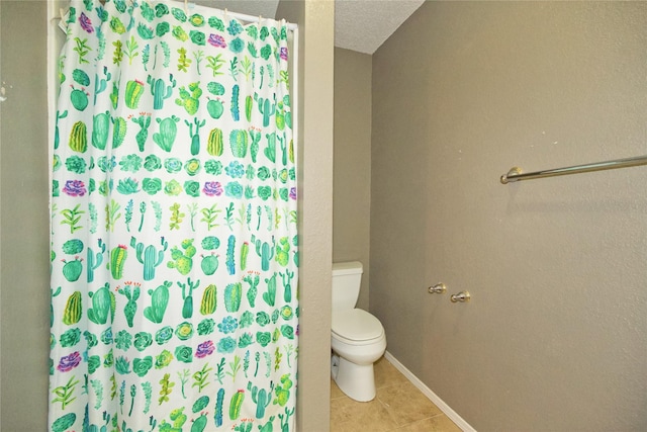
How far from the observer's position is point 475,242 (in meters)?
1.37

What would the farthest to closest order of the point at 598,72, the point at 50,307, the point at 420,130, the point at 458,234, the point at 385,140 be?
the point at 385,140, the point at 420,130, the point at 458,234, the point at 50,307, the point at 598,72

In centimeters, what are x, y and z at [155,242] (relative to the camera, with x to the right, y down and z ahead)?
(-75, 12, 113)

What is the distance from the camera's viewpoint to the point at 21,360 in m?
0.95

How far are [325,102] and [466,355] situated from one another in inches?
60.7

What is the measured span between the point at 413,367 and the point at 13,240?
2209 mm

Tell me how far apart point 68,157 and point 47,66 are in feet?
1.27

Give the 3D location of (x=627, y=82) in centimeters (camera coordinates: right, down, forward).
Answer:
(100, -44, 84)

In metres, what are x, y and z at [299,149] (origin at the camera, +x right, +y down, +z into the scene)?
(-0.12, -0.33, 1.28)

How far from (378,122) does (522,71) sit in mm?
1173

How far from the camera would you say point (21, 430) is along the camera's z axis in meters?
0.95

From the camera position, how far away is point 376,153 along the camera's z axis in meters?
2.27

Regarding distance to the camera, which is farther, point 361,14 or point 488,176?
point 361,14

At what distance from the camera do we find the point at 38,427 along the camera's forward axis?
1.04 meters

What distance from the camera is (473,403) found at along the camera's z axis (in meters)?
1.38

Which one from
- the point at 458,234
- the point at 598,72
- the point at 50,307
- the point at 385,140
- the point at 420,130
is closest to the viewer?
the point at 598,72

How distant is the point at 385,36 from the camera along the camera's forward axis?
208 cm

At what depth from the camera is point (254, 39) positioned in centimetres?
125

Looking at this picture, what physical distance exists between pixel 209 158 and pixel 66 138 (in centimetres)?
56

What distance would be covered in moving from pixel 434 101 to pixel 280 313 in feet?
5.19

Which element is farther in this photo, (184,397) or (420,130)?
(420,130)

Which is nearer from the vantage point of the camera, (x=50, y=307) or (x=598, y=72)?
(x=598, y=72)

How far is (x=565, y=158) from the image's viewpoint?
1.00 meters
